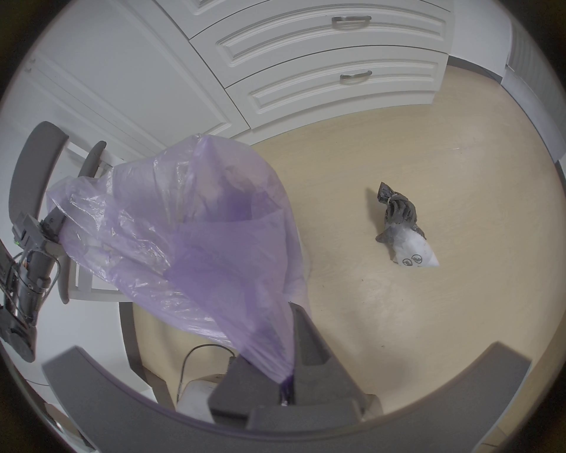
How far away from the viewer does pixel <376, 293> sit?
(A) 0.558 m
(B) 0.958 m
(C) 1.643 m
(D) 0.325 m
Answer: (D) 0.325 m
What's the distance to pixel <373, 206> from the camera position?
(A) 0.845 m
(B) 0.384 m
Answer: (B) 0.384 m
Kindly provide the distance between pixel <303, 221> and pixel <218, 354>.
(A) 0.835 m
(B) 0.534 m
(C) 0.342 m
Answer: (B) 0.534 m
Distance, pixel <373, 206> to pixel <351, 102>?
(A) 0.127 m
(B) 0.226 m
(C) 0.400 m
Answer: (C) 0.400 m
Which of pixel <351, 102> and pixel <384, 341> is at the front, depth-wise?
(A) pixel <351, 102>
(B) pixel <384, 341>
Answer: (B) pixel <384, 341>
